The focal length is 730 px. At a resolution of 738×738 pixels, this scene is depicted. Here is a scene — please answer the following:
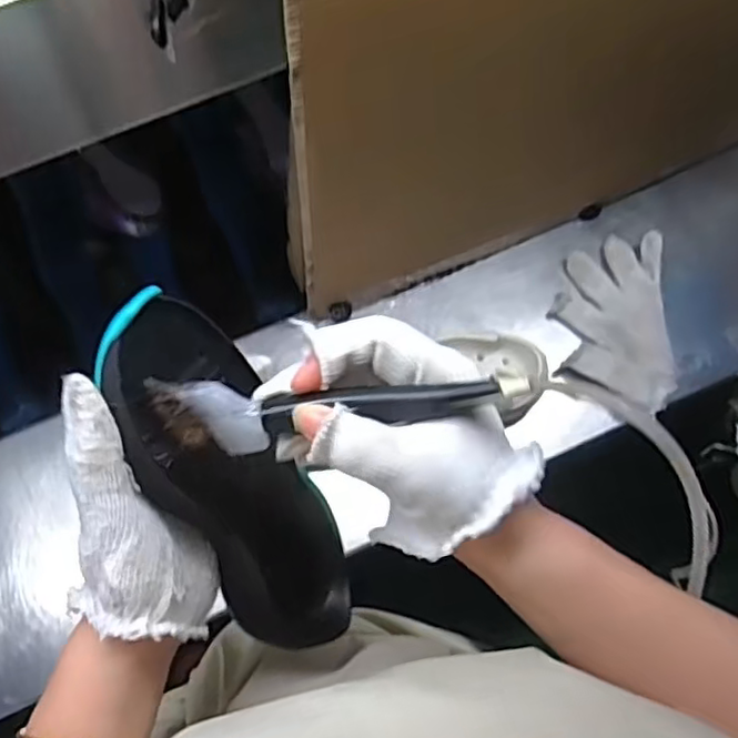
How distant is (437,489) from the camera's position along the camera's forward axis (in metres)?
0.295

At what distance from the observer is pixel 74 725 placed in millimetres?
310

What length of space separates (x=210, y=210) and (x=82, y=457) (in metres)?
0.536

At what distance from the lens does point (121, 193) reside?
72.5 centimetres

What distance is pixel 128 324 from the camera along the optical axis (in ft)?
1.004

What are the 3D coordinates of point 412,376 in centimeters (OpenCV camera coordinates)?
(1.6, 0.7, 31.6)

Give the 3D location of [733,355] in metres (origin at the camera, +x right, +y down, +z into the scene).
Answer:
(0.360, -0.002, 0.772)

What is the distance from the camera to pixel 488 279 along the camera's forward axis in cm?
78.5

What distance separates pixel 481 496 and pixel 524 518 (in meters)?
0.028

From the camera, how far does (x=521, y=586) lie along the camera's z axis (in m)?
0.326

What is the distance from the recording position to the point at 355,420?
29.7cm

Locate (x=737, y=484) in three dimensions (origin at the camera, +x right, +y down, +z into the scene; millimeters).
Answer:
(436, 151, 902)

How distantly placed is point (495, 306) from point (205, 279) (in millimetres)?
312

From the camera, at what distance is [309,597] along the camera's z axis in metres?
0.397

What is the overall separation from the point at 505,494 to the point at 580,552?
51 millimetres

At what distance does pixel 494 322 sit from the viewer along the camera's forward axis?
2.518 ft
